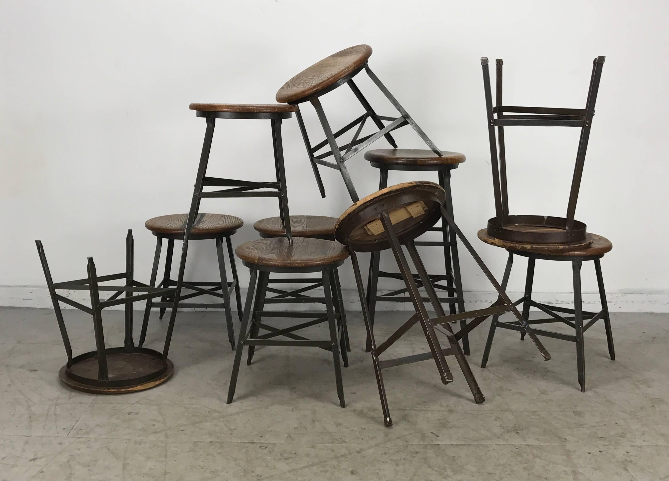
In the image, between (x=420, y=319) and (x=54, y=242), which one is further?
(x=54, y=242)

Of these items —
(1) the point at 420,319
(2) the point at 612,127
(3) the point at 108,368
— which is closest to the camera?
(1) the point at 420,319

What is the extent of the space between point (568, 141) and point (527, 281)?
4.09ft

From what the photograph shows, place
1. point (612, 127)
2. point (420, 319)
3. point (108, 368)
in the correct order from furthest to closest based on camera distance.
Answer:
point (612, 127) → point (108, 368) → point (420, 319)

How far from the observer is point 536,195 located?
165 inches

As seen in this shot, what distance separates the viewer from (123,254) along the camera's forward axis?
4.24 m

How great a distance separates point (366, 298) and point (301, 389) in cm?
95

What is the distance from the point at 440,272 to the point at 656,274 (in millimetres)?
1535

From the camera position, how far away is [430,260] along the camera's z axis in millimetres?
4277

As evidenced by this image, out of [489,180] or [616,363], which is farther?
[489,180]

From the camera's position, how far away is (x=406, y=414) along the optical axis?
269cm

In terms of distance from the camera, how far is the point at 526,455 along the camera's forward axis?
236 centimetres

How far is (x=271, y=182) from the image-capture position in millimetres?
3074

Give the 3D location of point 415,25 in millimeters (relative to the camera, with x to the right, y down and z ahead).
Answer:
(538, -1425, 3998)

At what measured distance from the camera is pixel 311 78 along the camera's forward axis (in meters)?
2.86

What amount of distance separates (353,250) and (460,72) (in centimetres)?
183

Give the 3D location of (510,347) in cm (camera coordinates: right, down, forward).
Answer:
(104, 63, 355)

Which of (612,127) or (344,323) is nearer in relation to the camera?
(344,323)

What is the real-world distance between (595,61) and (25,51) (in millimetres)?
3516

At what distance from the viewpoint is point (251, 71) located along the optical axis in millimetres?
4023

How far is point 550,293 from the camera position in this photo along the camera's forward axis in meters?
4.29

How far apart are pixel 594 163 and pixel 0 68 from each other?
4.08 meters

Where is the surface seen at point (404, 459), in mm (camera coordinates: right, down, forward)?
(270, 842, 2322)
